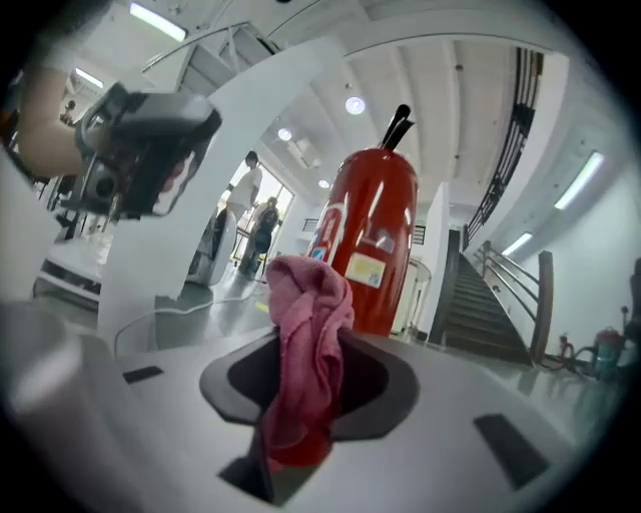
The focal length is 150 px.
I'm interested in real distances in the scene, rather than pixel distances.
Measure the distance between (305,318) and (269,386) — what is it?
5.2 cm

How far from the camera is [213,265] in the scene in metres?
0.65

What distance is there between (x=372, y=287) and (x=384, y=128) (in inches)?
223.36

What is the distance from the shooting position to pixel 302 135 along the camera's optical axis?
16.027 ft

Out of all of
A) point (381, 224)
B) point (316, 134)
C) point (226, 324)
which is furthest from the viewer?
point (316, 134)

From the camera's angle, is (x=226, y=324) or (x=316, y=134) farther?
(x=316, y=134)

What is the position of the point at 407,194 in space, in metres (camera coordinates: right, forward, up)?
(0.098, 0.148, 0.066)

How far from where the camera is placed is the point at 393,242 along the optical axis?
0.14 metres

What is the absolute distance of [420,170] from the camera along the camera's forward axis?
4.62m

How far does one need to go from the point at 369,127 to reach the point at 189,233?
5.62 metres

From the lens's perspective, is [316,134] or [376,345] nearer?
[376,345]

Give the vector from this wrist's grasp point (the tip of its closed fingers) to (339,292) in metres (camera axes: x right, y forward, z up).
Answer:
(0.020, -0.010, 0.028)

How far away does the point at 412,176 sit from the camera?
159mm

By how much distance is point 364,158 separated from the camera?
159mm

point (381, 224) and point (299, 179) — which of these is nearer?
point (381, 224)

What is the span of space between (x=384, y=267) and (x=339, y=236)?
51 mm

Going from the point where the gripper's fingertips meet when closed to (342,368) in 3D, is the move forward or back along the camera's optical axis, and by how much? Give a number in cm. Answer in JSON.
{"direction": "back", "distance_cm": 2.9}

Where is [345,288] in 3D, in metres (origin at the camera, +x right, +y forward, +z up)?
(0.018, 0.100, -0.023)

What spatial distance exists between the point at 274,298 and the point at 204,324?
44.4 centimetres

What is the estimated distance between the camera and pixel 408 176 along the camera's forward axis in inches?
6.14

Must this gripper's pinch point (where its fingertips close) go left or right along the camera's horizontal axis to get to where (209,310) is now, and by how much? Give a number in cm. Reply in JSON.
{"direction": "left", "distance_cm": 39.7}

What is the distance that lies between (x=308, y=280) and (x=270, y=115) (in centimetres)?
72.9

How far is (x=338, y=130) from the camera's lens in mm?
4315

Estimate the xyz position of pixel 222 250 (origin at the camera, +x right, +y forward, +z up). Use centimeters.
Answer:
(-47.6, 67.5, 1.4)

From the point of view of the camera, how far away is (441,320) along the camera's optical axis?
4.106 feet

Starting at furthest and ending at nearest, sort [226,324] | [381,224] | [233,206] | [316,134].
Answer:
[316,134] → [233,206] → [226,324] → [381,224]

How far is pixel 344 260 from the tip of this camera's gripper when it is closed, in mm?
64
